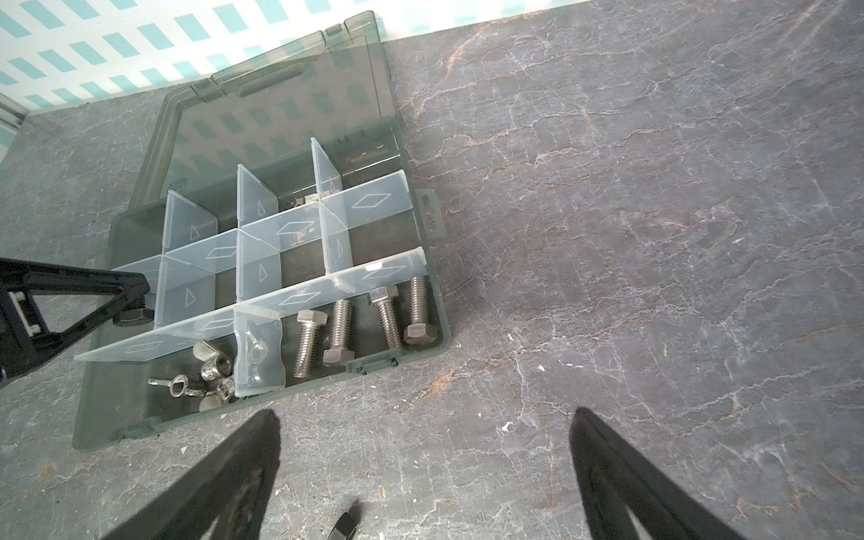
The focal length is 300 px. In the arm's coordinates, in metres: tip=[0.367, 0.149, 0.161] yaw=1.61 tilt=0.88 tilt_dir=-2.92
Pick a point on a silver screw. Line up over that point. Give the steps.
Silver screw: pixel (313, 319)
Where the gripper would land: (462, 409)
Offset right in the picture: about -0.118 m
Offset up in the picture: about 0.064 m
Picture right, in the arm's axes = (cos(yaw), sin(yaw)) = (cos(1.61), sin(1.61)) = (-0.039, 0.999)
Picture up, in the arm's axes = (-sin(yaw), cos(yaw)) = (-0.999, -0.039)
Move = offset right * picture right + offset up * picture up = -0.118 * (-0.039, 0.999) + 0.064 * (-0.999, -0.039) = (-0.059, -0.120) m
New position = tip + move = (0.367, 0.149) + (-0.059, -0.120) = (0.308, 0.029) m
Distance to move = sqrt((-0.059)^2 + (-0.120)^2) = 0.134 m
Lined up before moving (within 0.02 m)? 0.134 >= 0.02, so no
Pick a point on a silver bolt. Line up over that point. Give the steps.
Silver bolt: pixel (337, 355)
Where the gripper would land: (462, 409)
Offset right in the picture: about -0.093 m
Offset up in the picture: about 0.037 m
Picture right, in the arm's axes = (cos(yaw), sin(yaw)) = (cos(1.61), sin(1.61)) = (-0.039, 0.999)
Picture up, in the arm's axes = (-sin(yaw), cos(yaw)) = (-0.999, -0.039)
Move = offset right * picture right + offset up * picture up = -0.093 * (-0.039, 0.999) + 0.037 * (-0.999, -0.039) = (-0.033, -0.094) m
New position = tip + move = (0.367, 0.149) + (-0.033, -0.094) = (0.334, 0.055) m
Distance to move = sqrt((-0.033)^2 + (-0.094)^2) = 0.100 m
Lined up before moving (within 0.02 m)? 0.100 >= 0.02, so no
